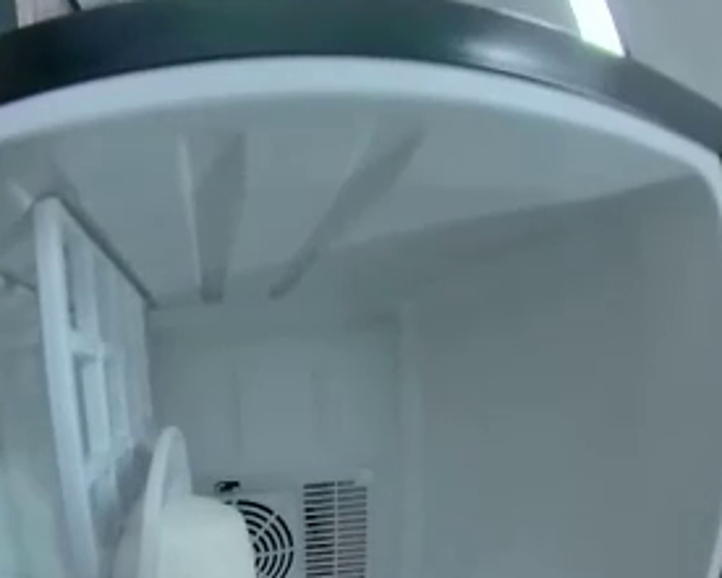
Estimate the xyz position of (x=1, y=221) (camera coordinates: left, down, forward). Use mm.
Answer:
(88, -26, 78)

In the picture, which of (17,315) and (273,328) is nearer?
(17,315)

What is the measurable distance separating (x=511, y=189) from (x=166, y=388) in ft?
0.742

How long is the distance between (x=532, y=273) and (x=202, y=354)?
19.7 cm

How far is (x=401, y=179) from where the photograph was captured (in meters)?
0.121

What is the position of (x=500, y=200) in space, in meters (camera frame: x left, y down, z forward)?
(-0.046, -0.029, 0.143)

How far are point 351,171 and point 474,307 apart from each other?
5.23 inches

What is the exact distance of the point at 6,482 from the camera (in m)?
0.177

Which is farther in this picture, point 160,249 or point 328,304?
point 328,304

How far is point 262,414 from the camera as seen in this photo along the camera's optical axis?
0.260 m

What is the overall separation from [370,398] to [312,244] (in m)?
0.159

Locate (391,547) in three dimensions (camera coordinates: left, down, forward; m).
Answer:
(-0.037, 0.189, 0.273)

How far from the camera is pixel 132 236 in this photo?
0.115m

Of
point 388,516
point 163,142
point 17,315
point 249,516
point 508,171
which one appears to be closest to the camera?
point 163,142

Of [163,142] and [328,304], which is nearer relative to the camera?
[163,142]

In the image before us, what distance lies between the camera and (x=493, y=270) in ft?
0.681

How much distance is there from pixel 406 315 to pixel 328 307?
53mm

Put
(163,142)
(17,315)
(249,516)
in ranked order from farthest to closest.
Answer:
(249,516)
(17,315)
(163,142)

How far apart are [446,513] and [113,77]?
275mm

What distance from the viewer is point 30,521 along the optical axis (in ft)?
0.583

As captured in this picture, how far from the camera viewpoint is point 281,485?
25.3 centimetres

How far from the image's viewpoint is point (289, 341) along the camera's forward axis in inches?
10.86

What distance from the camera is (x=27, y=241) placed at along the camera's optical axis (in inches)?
3.66
